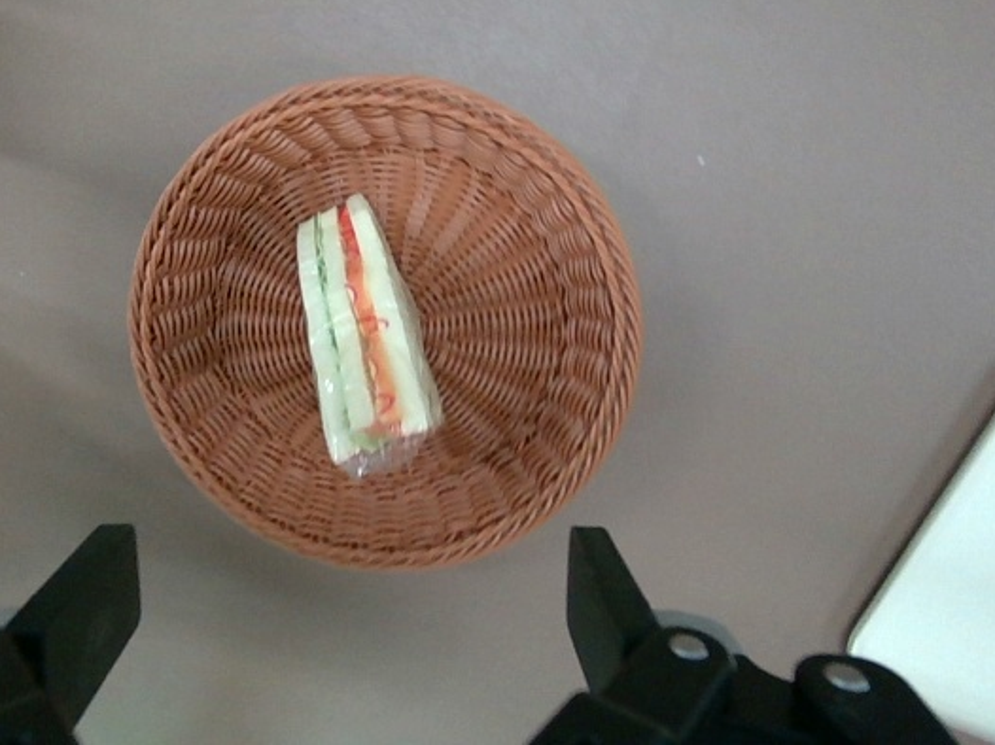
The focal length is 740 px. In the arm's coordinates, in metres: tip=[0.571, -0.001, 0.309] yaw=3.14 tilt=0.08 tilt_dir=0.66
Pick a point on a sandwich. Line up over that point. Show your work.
Sandwich: at (366, 333)
Spot straight below the gripper: (421, 285)
Gap right in the picture: about -0.025 m
Gap up in the picture: about -0.010 m
Picture right, in the arm's axes = (cos(yaw), sin(yaw)) = (cos(3.14), sin(3.14)) = (-1.000, 0.002)
Picture up, in the arm's axes = (-sin(yaw), cos(yaw)) = (-0.002, -1.000)
Move = gap right * picture right + gap up * picture up = -0.025 * (-1.000, 0.002) + (-0.010) * (-0.002, -1.000) = (0.025, 0.010) m
Target = tip + move = (0.571, -0.001) + (0.025, 0.010) = (0.596, 0.009) m
Distance to move = sqrt(0.025^2 + 0.010^2) = 0.027 m
Lined up before the move (within 0.02 m)? 0.027 >= 0.02, so no
